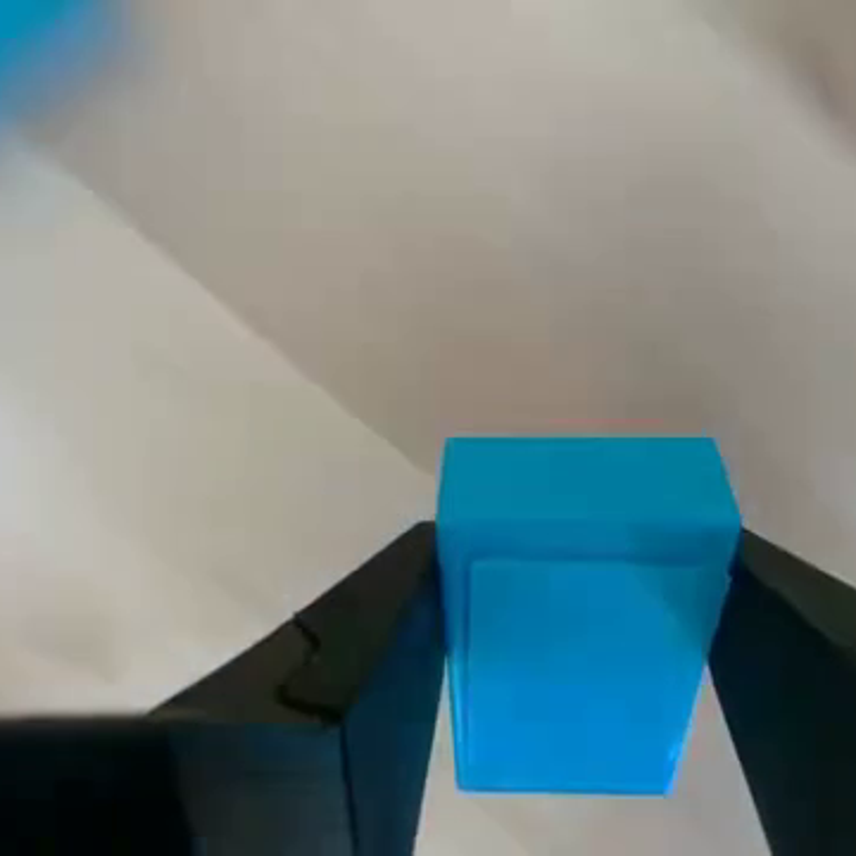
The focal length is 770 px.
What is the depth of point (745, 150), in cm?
13.0
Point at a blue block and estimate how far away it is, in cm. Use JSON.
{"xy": [588, 524], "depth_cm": 8.6}
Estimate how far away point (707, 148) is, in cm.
13.0
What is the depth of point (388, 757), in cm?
7.3
